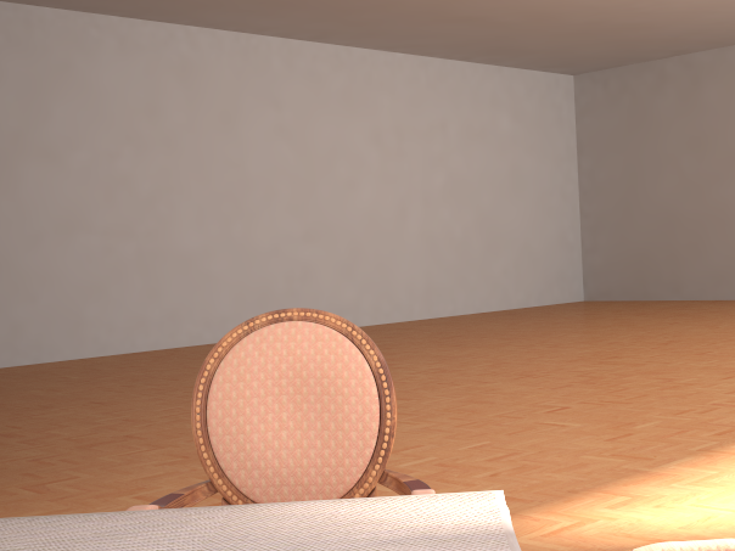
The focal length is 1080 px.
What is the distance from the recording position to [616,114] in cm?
1829

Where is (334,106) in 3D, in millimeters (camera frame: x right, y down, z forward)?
(-460, -2374, 15326)

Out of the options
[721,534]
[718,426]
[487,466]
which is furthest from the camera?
[718,426]

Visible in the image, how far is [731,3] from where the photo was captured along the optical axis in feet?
44.5

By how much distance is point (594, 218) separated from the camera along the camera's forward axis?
18757 millimetres

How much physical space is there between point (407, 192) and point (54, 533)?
48.8 ft

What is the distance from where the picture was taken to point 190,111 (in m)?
13.8

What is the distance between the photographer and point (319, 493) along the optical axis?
2.02 meters

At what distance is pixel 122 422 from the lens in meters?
7.30

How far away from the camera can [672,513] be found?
3931 mm

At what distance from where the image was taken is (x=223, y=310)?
46.1ft

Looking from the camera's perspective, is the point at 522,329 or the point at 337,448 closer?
the point at 337,448

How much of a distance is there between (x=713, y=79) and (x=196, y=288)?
886cm

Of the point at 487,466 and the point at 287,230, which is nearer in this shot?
the point at 487,466

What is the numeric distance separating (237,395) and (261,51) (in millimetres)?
12947

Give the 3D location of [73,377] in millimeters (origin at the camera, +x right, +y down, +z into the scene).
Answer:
(-2795, 981, 10570)

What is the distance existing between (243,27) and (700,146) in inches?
301

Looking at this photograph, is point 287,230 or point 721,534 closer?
point 721,534

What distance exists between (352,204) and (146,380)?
6.17 meters

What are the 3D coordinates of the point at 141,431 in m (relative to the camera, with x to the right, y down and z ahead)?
(-1.40, 0.97, 6.86)

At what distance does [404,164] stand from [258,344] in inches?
562

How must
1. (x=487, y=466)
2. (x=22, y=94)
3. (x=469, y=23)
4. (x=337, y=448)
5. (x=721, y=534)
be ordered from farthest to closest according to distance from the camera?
(x=469, y=23), (x=22, y=94), (x=487, y=466), (x=721, y=534), (x=337, y=448)

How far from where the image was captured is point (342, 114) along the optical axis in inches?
607
